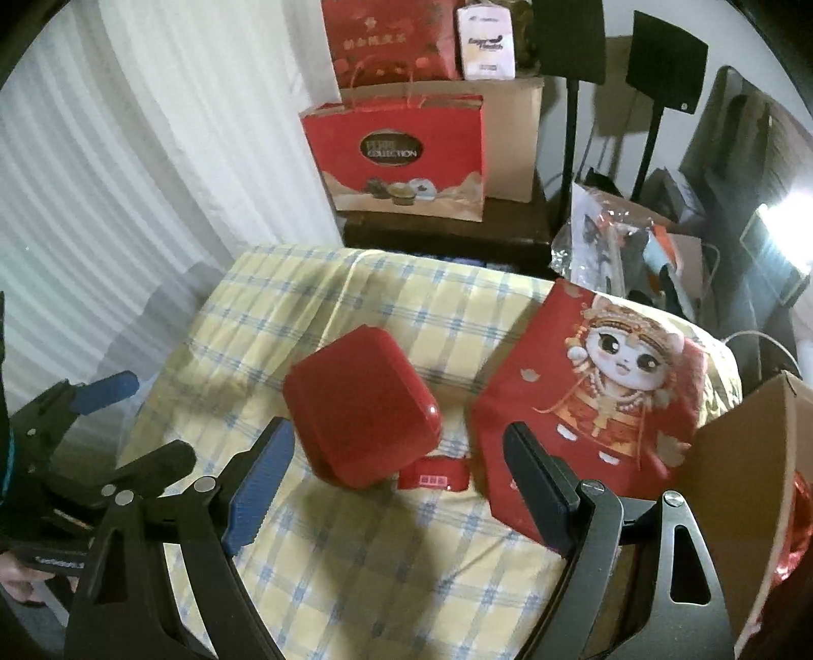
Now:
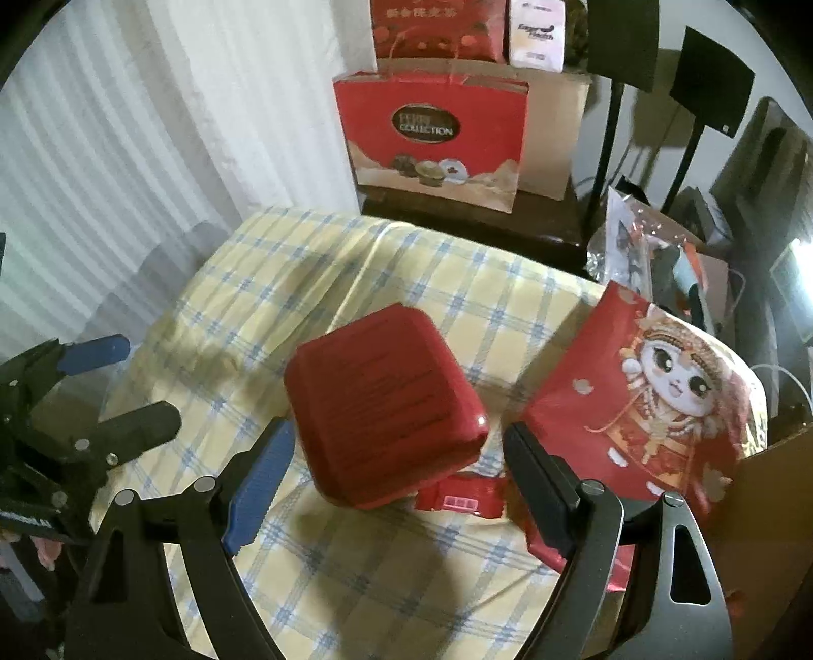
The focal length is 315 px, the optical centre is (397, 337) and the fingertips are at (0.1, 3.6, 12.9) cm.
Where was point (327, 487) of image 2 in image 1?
[326, 477]
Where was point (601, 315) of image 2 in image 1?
[548, 311]
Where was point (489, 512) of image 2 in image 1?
[457, 486]
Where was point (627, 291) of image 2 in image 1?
[573, 285]
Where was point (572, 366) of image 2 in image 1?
[520, 358]
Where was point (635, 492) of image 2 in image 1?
[587, 463]
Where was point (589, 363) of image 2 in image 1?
[536, 354]
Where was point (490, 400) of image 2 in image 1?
[452, 395]
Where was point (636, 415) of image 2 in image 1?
[584, 394]
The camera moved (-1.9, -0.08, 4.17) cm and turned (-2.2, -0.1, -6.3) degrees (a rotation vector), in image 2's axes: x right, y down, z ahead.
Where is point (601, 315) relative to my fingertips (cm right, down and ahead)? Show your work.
Same point in image 1: (548, 311)
Lens distortion: too large to triangulate
Depth ≈ 17.5 cm
Right of the camera ≈ 13.4 cm
Down from the camera ≈ -1.5 cm
Offset = (right, down, depth) - fingertips = (13.4, -1.5, 17.5) - (0.1, 3.6, 12.9) = (13.3, -5.1, 4.6) cm
Would the fingertips close on that exact spot? no
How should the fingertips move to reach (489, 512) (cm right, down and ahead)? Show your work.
Same point in image 1: (457, 486)
Lens distortion: too large to triangulate
Depth ≈ 14.0 cm
Right of the camera ≈ 4.7 cm
Down from the camera ≈ 9.1 cm
Offset = (right, down, depth) - fingertips = (4.7, 9.1, 14.0) - (0.1, 3.6, 12.9) = (4.6, 5.5, 1.1) cm
Would the fingertips close on that exact spot? no
